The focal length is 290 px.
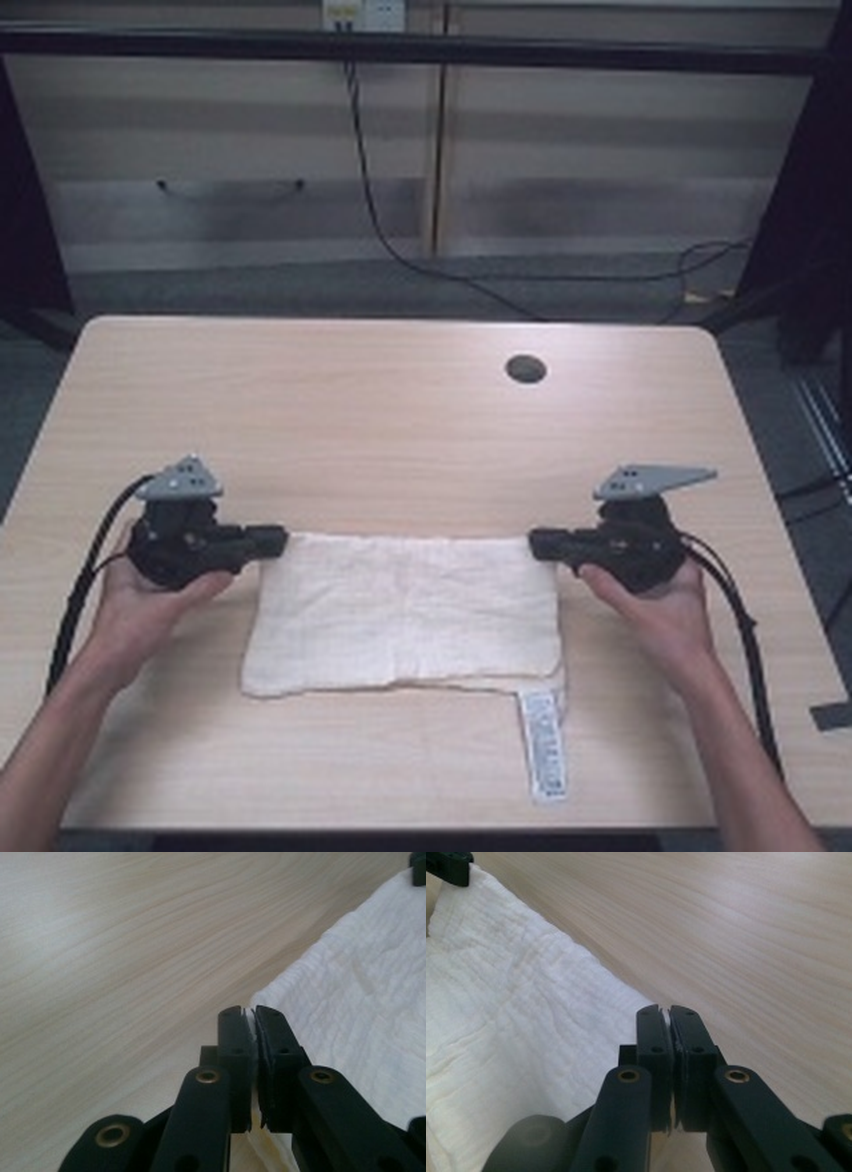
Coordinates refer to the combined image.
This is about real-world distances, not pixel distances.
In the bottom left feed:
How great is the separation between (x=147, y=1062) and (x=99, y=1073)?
2.5 centimetres

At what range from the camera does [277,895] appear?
0.285 metres

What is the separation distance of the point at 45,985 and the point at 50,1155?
0.319 ft

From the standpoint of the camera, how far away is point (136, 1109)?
0.142 metres

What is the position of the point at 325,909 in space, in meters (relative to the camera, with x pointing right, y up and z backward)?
(0.113, 0.102, -0.285)

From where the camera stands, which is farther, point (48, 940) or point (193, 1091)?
point (48, 940)

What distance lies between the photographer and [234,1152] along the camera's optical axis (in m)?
0.127

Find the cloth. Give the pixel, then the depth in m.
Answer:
(398, 992), 0.213 m

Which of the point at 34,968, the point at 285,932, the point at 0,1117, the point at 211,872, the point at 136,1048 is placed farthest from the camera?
the point at 211,872

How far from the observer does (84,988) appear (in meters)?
0.179

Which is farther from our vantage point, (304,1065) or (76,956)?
(76,956)

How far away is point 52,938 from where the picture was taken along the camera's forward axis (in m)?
0.200

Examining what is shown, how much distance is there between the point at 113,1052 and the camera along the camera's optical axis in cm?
15.8

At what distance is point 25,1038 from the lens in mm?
154

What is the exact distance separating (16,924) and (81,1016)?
9.4cm

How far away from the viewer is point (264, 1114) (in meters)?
0.085

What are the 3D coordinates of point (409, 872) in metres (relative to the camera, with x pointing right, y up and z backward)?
(0.166, 0.118, -0.237)

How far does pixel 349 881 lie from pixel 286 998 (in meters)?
0.241
